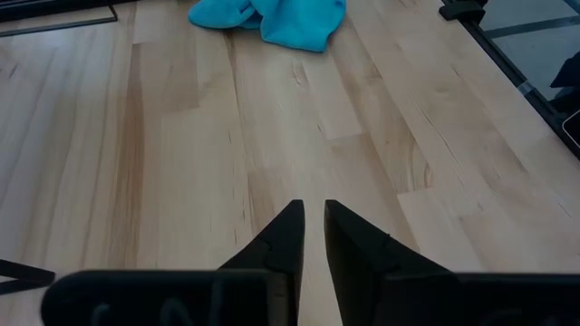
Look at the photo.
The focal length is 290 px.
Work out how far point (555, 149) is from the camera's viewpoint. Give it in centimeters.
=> Measured from the camera, point (555, 149) is 30.5 centimeters away.
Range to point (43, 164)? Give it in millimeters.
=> Point (43, 164) lies at roughly 324 millimeters from the camera.
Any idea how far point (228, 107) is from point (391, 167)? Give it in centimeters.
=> distance from point (228, 107) to point (391, 167) is roughly 20.0 centimeters
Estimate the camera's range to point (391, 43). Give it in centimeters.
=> Measured from the camera, point (391, 43) is 40.1 centimeters away.
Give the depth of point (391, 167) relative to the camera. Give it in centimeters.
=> Seen from the camera, point (391, 167) lies at a depth of 30.3 centimeters.
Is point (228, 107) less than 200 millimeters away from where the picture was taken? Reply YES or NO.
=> NO
